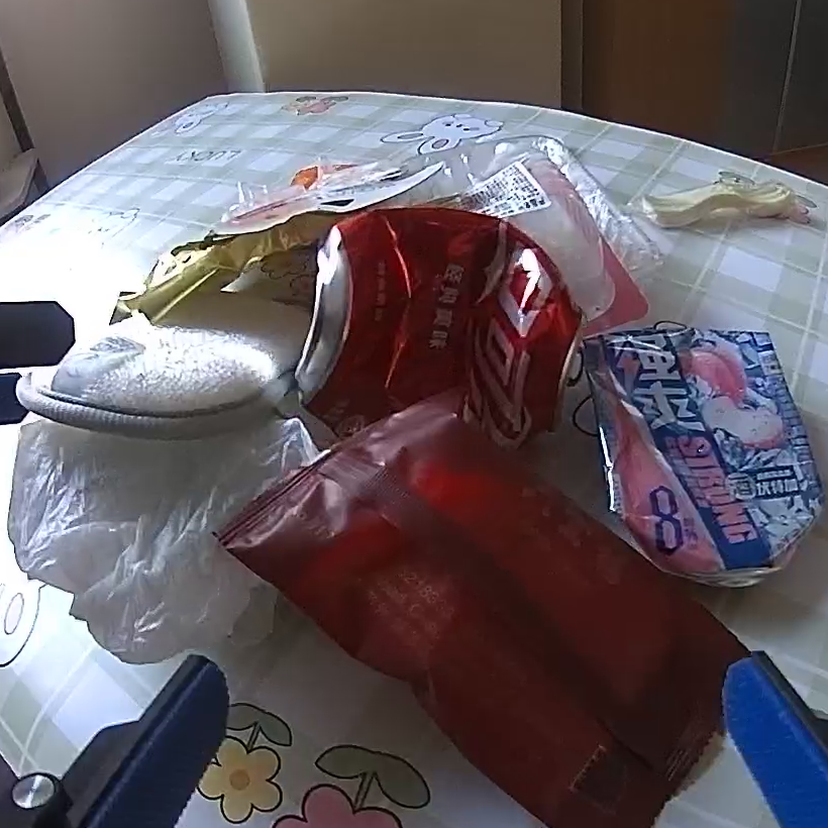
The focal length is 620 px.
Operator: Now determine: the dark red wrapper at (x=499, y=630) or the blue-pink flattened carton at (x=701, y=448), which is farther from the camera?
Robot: The blue-pink flattened carton
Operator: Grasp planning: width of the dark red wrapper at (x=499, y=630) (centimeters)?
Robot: 7.2 cm
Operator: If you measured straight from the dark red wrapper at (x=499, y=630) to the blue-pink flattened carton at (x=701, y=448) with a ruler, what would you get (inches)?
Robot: 4.4 in
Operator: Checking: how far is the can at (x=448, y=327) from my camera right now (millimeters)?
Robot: 213 mm
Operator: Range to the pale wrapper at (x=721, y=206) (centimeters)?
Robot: 35.4 cm
